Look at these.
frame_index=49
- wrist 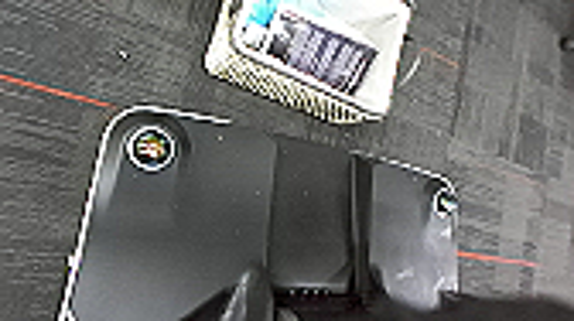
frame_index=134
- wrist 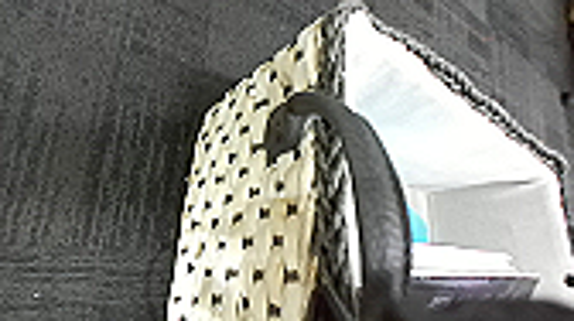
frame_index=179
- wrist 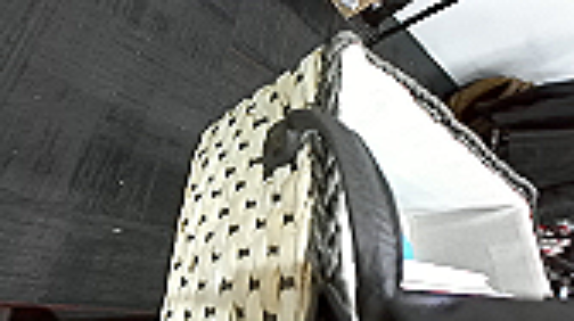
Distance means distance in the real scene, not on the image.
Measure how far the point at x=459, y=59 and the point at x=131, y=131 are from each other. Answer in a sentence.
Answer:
A string stretched from the point at x=459, y=59 to the point at x=131, y=131 would measure 168.2 centimetres.
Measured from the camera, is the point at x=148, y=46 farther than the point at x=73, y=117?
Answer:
Yep.
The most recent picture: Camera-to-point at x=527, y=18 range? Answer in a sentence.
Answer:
The distance from the camera to the point at x=527, y=18 is 135.0 centimetres.
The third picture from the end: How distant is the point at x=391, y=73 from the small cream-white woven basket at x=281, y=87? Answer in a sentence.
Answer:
The distance of the small cream-white woven basket at x=281, y=87 from the point at x=391, y=73 is about 25.5 centimetres.
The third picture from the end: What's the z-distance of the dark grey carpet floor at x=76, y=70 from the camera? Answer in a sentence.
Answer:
The distance between the lens and the dark grey carpet floor at x=76, y=70 is 58.2 centimetres.
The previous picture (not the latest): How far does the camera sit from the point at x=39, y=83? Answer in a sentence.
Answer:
Relative to the camera, the point at x=39, y=83 sits at a depth of 28.0 centimetres.
